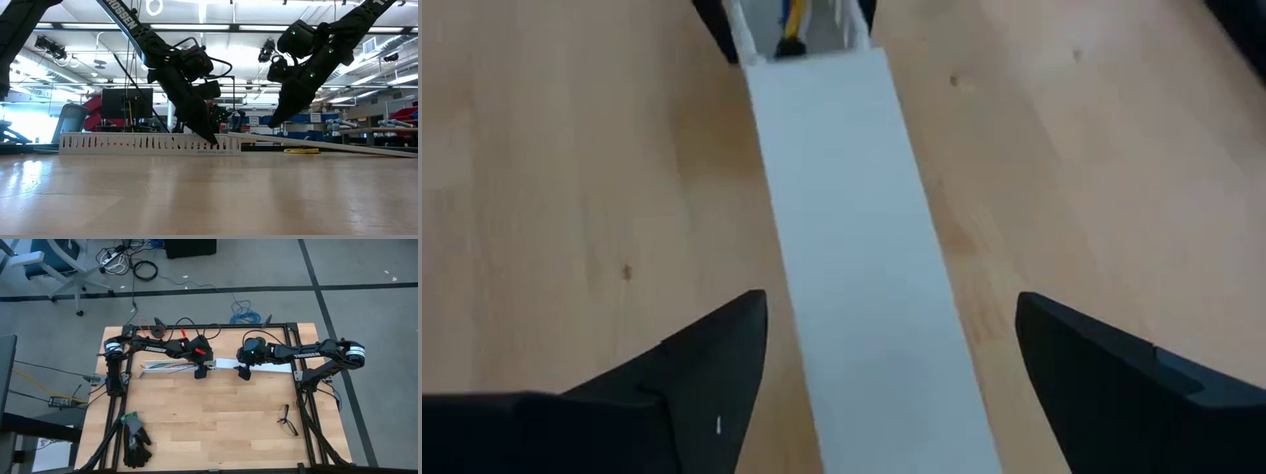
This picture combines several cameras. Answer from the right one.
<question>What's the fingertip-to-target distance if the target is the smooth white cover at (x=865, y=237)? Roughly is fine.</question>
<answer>3 cm</answer>
